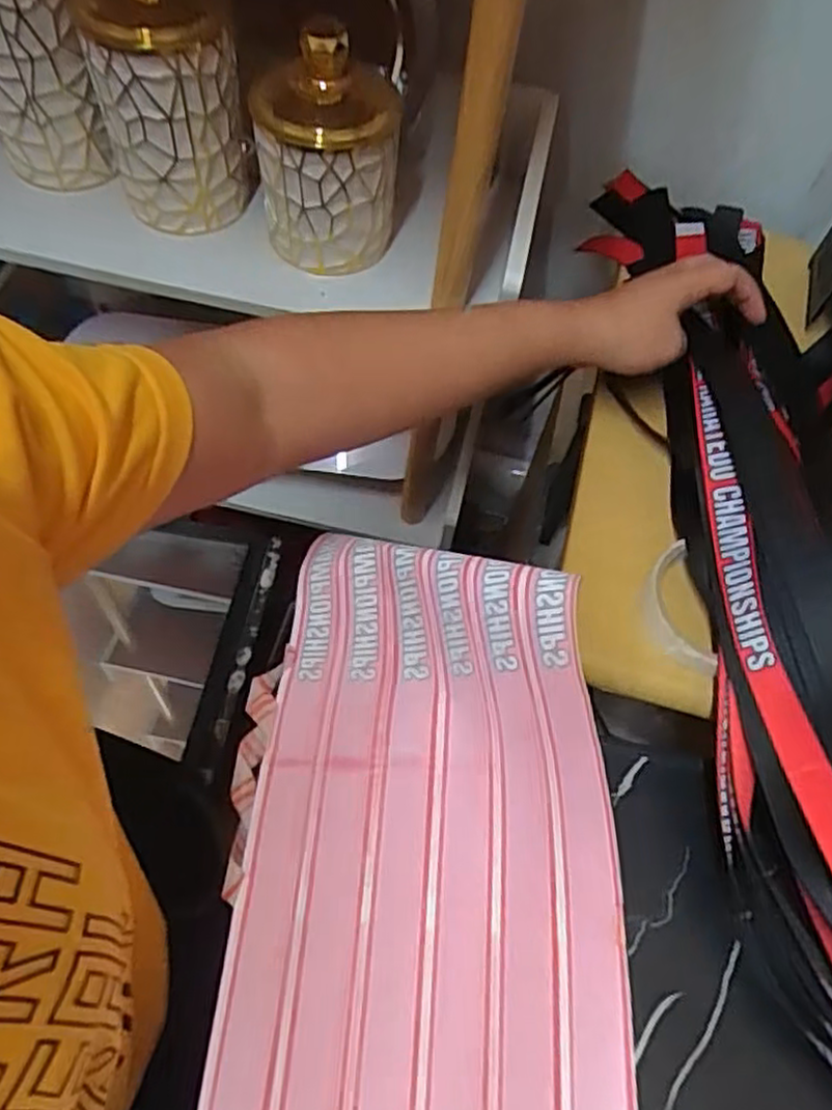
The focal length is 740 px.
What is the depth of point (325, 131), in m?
0.504
